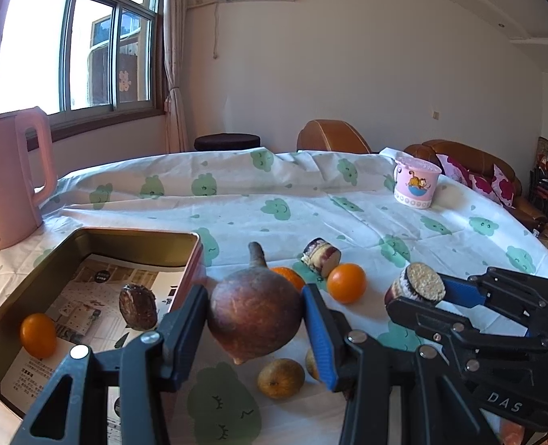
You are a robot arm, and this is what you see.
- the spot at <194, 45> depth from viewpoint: 199.9 cm.
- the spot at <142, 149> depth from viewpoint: 176.3 cm.
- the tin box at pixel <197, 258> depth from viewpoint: 19.0 cm.
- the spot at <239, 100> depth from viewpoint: 229.8 cm.
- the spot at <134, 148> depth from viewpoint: 163.8 cm.
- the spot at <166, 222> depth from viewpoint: 30.6 cm.
